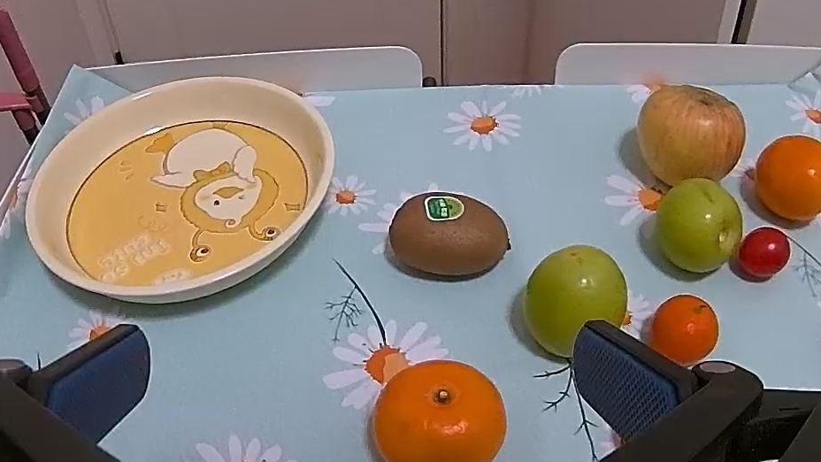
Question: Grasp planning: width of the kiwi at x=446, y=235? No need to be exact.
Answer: roughly 4 cm

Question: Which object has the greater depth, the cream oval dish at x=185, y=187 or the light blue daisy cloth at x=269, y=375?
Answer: the cream oval dish

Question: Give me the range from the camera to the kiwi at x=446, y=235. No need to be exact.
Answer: roughly 35 cm

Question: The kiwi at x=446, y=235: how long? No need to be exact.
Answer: roughly 7 cm

